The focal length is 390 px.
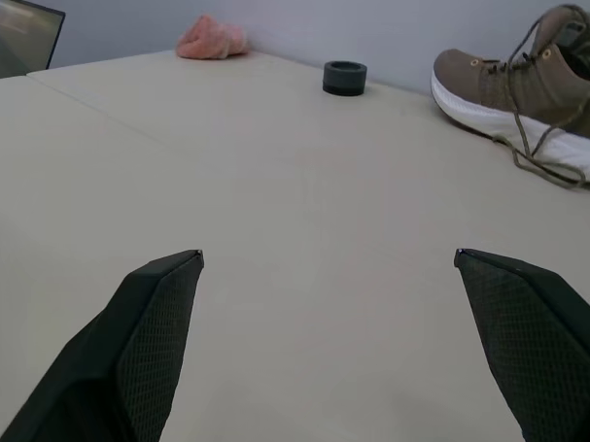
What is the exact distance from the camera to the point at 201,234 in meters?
0.27

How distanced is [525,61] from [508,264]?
41.5cm

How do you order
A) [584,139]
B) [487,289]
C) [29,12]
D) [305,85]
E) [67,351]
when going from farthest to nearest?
1. [29,12]
2. [305,85]
3. [584,139]
4. [487,289]
5. [67,351]

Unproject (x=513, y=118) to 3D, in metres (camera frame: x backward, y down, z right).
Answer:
(-0.421, -0.114, 0.241)

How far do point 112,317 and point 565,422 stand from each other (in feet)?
0.26

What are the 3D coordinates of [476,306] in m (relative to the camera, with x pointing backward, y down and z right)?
(-0.094, 0.021, 0.045)

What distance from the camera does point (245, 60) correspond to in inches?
28.30

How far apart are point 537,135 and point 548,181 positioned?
2.02 inches

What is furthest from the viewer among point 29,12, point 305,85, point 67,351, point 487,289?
point 29,12

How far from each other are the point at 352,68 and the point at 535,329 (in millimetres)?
584

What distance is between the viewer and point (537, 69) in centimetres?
38.9

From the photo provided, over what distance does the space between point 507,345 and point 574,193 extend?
0.37 metres

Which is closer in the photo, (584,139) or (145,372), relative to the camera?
(145,372)

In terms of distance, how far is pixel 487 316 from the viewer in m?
0.09

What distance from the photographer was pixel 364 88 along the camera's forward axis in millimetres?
580

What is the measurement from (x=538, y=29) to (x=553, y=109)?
0.09m

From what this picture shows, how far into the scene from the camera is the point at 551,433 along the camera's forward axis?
0.07m

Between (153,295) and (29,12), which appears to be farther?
(29,12)

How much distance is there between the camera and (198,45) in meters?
0.68

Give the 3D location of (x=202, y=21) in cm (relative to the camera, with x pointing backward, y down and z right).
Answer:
(-67.4, -35.4, -16.3)

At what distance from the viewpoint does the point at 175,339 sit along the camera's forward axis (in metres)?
0.08

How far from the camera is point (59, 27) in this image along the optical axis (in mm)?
859

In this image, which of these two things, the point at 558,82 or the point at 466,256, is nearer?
the point at 466,256
